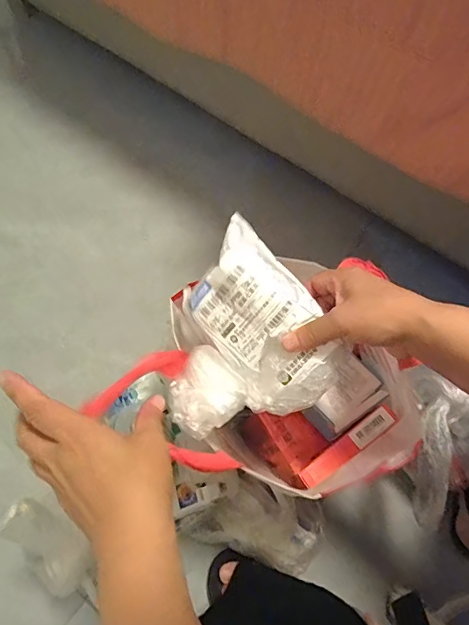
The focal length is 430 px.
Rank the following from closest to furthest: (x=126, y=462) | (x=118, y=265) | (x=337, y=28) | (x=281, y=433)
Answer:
(x=126, y=462) < (x=337, y=28) < (x=281, y=433) < (x=118, y=265)

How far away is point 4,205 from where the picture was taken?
2.760 feet

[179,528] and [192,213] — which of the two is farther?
[192,213]

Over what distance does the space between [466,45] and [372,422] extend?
394 millimetres

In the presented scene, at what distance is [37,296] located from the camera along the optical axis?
2.549ft

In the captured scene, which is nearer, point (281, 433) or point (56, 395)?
point (281, 433)

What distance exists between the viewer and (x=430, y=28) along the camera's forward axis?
0.40 metres

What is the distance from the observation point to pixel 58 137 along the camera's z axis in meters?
0.89

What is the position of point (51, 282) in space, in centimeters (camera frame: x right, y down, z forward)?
(-33.2, -5.4, 78.4)

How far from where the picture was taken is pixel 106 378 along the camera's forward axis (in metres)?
0.73

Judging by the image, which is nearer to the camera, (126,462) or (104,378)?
(126,462)

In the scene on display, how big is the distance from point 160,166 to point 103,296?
277 mm

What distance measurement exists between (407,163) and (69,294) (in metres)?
0.59

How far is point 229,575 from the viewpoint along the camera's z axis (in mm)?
619

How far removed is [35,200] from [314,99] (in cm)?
57.5

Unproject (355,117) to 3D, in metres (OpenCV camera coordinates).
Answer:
(0.148, -0.239, 0.526)

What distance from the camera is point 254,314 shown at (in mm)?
382

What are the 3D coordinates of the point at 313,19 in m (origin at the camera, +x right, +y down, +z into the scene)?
(0.086, -0.321, 0.469)

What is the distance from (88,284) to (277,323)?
0.51 metres

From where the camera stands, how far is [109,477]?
274 millimetres

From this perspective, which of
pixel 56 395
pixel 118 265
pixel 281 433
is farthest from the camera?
pixel 118 265

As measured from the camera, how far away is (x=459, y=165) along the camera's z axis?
1.601 feet

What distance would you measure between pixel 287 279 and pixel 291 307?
27 mm
